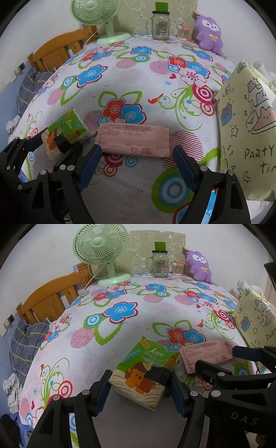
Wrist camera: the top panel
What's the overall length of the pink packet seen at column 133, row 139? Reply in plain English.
It's about 0.094 m long.

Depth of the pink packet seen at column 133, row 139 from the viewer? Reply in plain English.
Roughly 0.124 m from the viewpoint.

